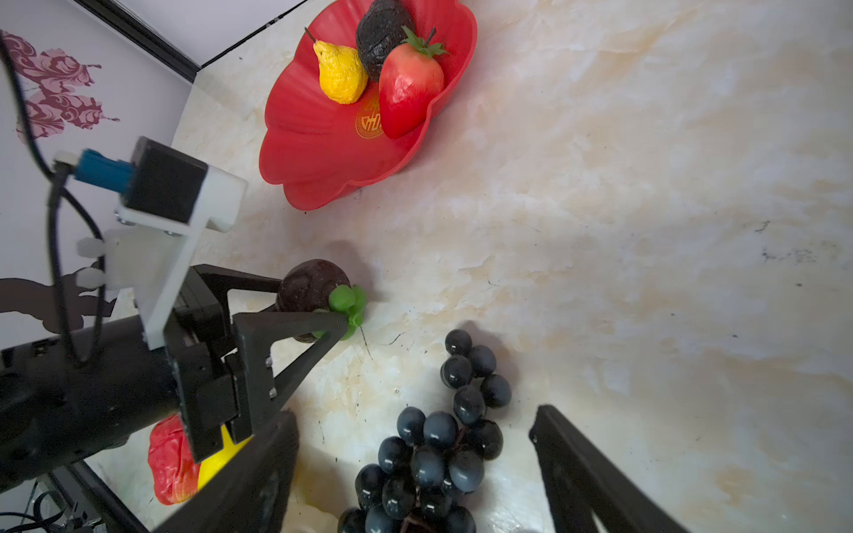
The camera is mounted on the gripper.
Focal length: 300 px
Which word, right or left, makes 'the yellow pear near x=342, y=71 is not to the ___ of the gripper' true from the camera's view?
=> Right.
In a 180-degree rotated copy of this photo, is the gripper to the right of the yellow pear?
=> No.
